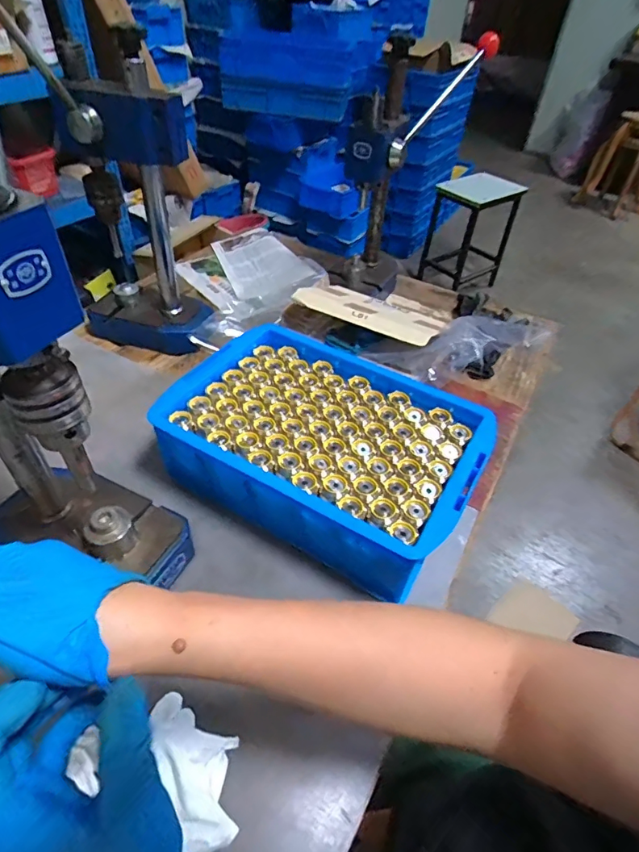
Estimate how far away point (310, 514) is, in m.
0.530
